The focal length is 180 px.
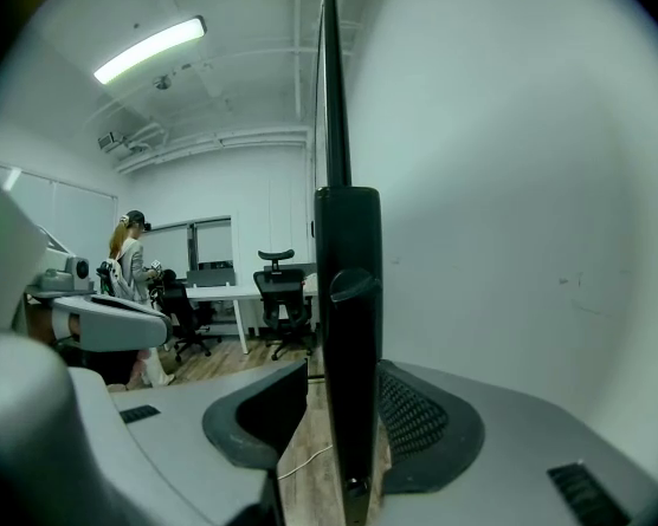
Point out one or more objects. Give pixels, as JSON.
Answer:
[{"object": "frame bar", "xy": [347, 323]}, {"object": "person", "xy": [124, 253]}]

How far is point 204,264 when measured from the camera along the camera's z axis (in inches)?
101.68

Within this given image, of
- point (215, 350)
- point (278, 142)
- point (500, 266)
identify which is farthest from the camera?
point (278, 142)

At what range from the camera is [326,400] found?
1174 mm

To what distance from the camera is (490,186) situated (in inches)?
12.96

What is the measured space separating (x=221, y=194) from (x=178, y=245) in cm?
114.9

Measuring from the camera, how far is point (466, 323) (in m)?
0.427

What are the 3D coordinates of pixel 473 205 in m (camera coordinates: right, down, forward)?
(0.392, -0.164, 0.392)

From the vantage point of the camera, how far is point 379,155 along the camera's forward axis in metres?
0.997

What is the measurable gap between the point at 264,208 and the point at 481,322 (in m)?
2.714

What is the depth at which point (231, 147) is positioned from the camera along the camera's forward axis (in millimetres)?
2282

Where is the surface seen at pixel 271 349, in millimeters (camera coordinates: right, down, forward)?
(-723, 1062, 2037)

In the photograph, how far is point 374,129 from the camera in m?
1.018

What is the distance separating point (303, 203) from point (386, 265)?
6.312 ft

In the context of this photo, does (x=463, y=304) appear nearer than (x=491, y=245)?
No

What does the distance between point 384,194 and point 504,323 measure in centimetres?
87.3

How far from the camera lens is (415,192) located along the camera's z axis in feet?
2.181

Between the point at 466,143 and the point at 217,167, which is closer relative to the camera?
the point at 466,143
